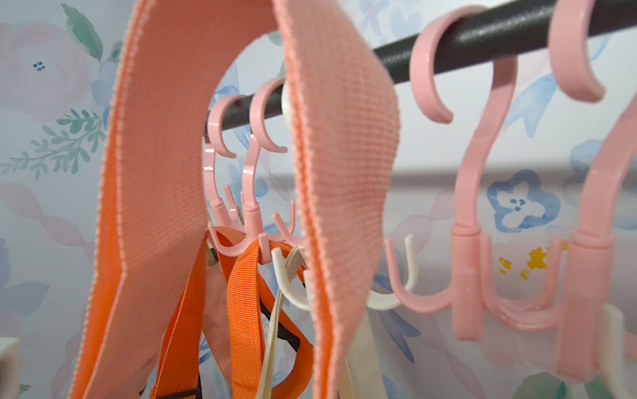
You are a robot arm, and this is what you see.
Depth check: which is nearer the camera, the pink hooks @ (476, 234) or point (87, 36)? That's the pink hooks @ (476, 234).
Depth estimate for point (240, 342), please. Maybe 26.5 centimeters.
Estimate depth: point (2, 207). That's 55.9 centimeters.
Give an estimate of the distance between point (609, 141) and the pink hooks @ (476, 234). Close to 5.2 centimeters.
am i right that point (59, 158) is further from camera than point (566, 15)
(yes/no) Yes.
